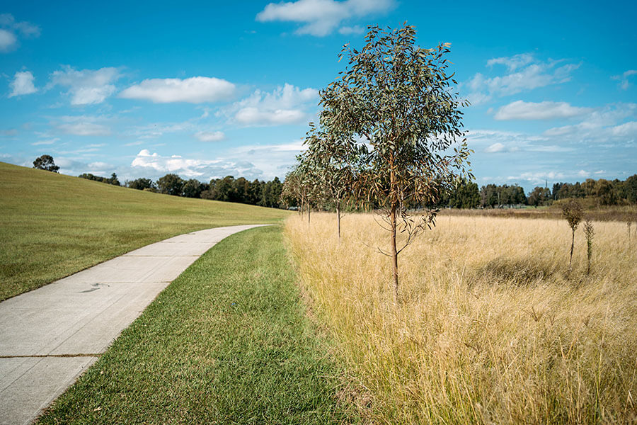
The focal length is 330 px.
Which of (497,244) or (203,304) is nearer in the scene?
(203,304)

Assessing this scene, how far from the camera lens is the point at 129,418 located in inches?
120

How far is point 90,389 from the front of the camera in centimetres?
347

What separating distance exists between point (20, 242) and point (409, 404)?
16.6m

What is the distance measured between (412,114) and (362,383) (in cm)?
366

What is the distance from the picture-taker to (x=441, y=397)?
96.3 inches

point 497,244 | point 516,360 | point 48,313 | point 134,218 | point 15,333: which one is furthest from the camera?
point 134,218

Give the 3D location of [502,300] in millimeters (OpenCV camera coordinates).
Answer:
(2162, 1037, 3920)

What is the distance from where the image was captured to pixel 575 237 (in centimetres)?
1104

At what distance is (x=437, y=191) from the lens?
183 inches

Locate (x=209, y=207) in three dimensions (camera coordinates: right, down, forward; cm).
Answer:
(-1772, -86, 5397)

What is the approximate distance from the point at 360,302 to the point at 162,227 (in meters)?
21.9

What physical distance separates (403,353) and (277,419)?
1.33 m

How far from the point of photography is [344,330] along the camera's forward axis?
4.39 meters

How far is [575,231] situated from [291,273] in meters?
10.8

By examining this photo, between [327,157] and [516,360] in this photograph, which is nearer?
[516,360]

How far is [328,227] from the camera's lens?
15688 mm

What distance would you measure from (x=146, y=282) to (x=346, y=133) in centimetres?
608

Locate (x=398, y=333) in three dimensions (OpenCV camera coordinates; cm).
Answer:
(83, 126, 346)

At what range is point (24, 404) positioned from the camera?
3223 millimetres

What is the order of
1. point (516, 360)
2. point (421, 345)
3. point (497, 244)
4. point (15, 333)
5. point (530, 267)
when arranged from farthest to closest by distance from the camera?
point (497, 244) > point (530, 267) > point (15, 333) > point (421, 345) > point (516, 360)

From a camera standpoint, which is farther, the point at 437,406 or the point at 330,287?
the point at 330,287

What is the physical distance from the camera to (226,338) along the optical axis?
480 centimetres
